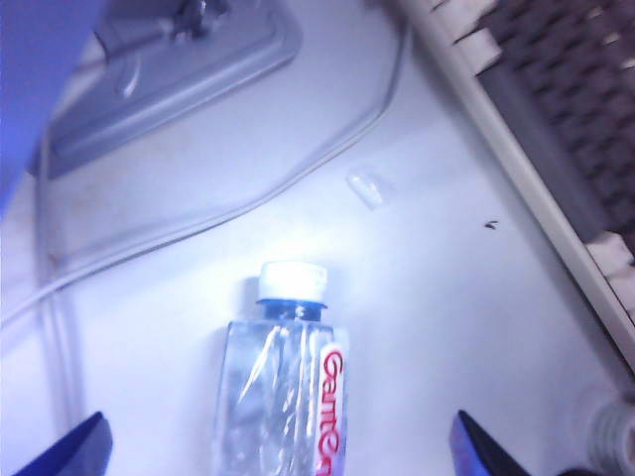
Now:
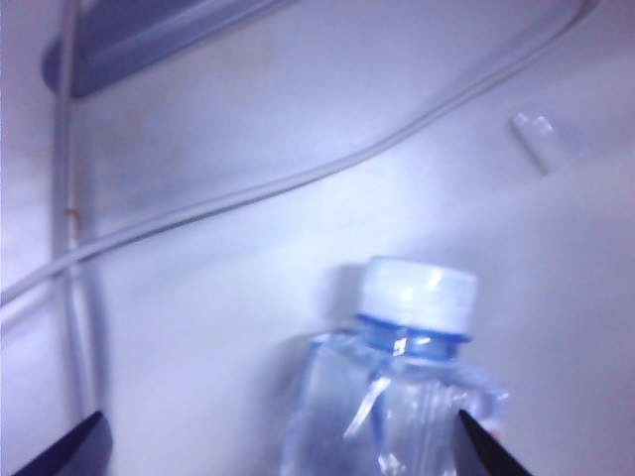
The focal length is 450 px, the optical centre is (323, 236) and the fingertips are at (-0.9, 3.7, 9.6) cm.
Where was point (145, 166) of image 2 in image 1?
[101, 220]
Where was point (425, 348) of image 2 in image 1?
[300, 314]
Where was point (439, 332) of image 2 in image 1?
[307, 302]
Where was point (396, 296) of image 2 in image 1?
[280, 283]
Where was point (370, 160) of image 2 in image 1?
[259, 207]
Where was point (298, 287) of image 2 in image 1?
[215, 295]
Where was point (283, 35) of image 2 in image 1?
[196, 129]
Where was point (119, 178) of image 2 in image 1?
[83, 229]
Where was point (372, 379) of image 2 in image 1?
[269, 332]
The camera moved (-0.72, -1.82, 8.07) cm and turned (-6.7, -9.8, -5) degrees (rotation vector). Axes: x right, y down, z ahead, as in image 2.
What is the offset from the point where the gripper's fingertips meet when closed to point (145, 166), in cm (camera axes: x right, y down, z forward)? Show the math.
Match in image 1: (101, 220)
Lens distortion: small
Corrected for the turn = (101, 220) rotated by (6.7, 9.8, 5) degrees = (192, 154)
Shift in x = 192 − 145 = 47 px
Pixels from centre = 192 − 323 = -131 px
Depth = (focal length × move right − pixels from centre × move ahead) ÷ shift = (450 × (-0.72) − (-131) × 8.07) ÷ 47 = (-324 − (-1057.17)) ÷ 47 = 733.17 ÷ 47 = 15.6 cm
Right of the camera = (x − centre x) × depth ÷ focal length = (145 − 323) × 15.6 ÷ 450 = -6.2 cm
Down from the camera = (y − centre y) × depth ÷ focal length = (166 − 236) × 15.6 ÷ 450 = -2.4 cm
From the fingertips = (right, down, depth) − fingertips = (-6.2, -2.4, 15.6) − (-0.9, 3.7, 9.6) = (-5.3, -6.1, 6.0) cm
Between the fingers? no
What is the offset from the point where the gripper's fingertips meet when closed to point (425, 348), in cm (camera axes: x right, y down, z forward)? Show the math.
Match in image 1: (300, 314)
Lens distortion: small
Corrected for the turn = (300, 314) rotated by (6.7, 9.8, 5) degrees = (373, 262)
Shift in y = 262 − 348 = -86 px
Pixels from centre = 262 − 236 = 26 px
Depth = (focal length × move down − pixels from centre × move ahead) ÷ shift = (450 × (-1.82) − 26 × 8.07) ÷ (-86) = (-819 − 209.82) ÷ (-86) = -1028.82 ÷ (-86) = 12.0 cm
Right of the camera = (x − centre x) × depth ÷ focal length = (425 − 323) × 12.0 ÷ 450 = 2.7 cm
Down from the camera = (y − centre y) × depth ÷ focal length = (348 − 236) × 12.0 ÷ 450 = 3.0 cm
From the fingertips = (right, down, depth) − fingertips = (2.7, 3.0, 12.0) − (-0.9, 3.7, 9.6) = (3.6, -0.7, 2.4) cm
Between the fingers? no
